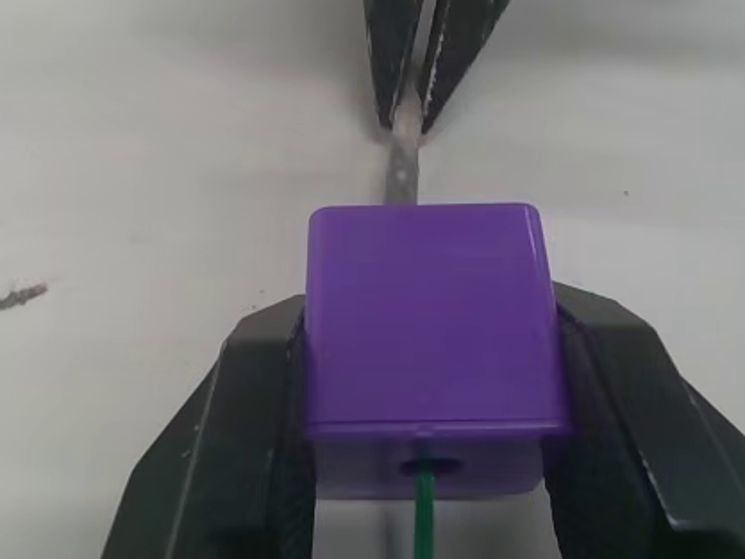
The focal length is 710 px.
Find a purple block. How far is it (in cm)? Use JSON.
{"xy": [433, 325], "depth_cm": 7.9}
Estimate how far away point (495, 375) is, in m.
0.07
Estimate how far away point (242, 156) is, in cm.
11.9
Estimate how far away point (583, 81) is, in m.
0.13
